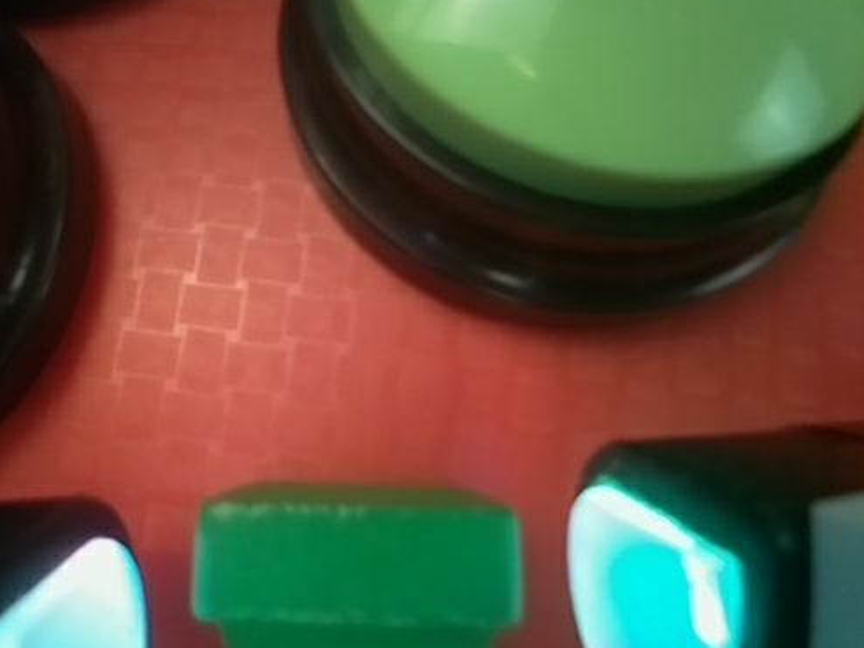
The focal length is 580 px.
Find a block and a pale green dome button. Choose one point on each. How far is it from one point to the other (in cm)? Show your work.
Block: pixel (359, 599), depth ≈ 5.0 cm
Pale green dome button: pixel (594, 43), depth ≈ 5.7 cm
Offset across the image ≈ 5.8 cm
Depth offset = 5.7 - 5.0 = 0.7 cm
Distance = √(offset across the image² + depth offset²) = √(5.8² + 0.7²) = 5.8 cm
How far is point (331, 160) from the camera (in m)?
0.08
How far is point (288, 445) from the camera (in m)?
0.08
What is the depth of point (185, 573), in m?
0.08
